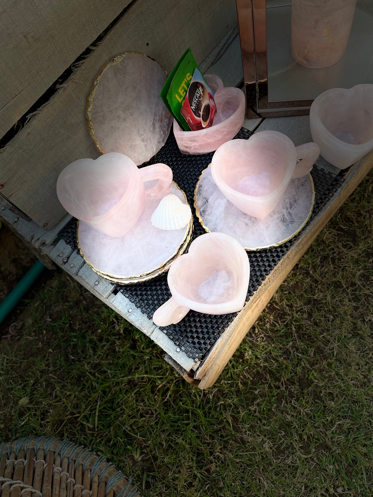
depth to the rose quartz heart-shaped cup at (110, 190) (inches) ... 28
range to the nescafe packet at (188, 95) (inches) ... 29
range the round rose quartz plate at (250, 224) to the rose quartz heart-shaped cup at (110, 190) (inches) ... 6
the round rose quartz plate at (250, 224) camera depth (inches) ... 28
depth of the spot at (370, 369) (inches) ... 31
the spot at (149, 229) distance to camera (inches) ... 28
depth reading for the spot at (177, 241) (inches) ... 28
